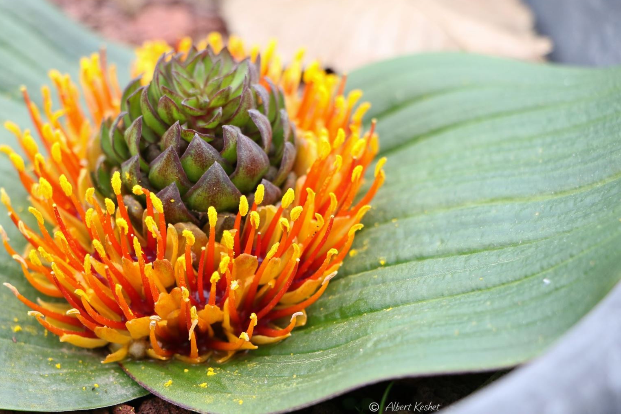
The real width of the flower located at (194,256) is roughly 0.055 m.
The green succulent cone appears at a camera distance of 0.128 m.
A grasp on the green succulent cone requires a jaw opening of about 0.028 m.
